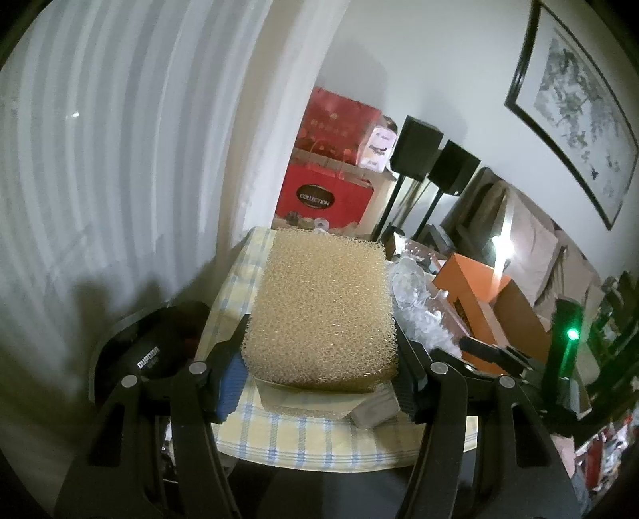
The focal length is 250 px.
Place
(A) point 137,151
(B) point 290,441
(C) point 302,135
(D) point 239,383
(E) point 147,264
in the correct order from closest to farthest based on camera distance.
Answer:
(D) point 239,383, (B) point 290,441, (A) point 137,151, (E) point 147,264, (C) point 302,135

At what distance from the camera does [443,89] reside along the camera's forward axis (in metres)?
0.86

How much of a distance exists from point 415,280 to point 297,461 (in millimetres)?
285

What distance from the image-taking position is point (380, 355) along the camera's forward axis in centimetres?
8.9

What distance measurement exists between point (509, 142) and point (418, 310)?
4.193ft

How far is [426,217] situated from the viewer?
1118 mm

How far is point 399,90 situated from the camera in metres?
0.90

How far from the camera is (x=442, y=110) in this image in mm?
925

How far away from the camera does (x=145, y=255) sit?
345 millimetres

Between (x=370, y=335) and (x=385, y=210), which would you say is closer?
(x=370, y=335)

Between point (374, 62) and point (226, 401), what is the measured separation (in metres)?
1.24

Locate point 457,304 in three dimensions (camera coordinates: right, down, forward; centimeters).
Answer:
(26.1, 8.6, 40.5)

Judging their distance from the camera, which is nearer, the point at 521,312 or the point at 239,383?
the point at 239,383

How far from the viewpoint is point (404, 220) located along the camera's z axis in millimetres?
1265

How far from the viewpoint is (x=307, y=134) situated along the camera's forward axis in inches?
26.82

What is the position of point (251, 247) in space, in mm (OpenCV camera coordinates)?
(-116, -19, 422)

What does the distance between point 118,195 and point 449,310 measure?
50.8cm
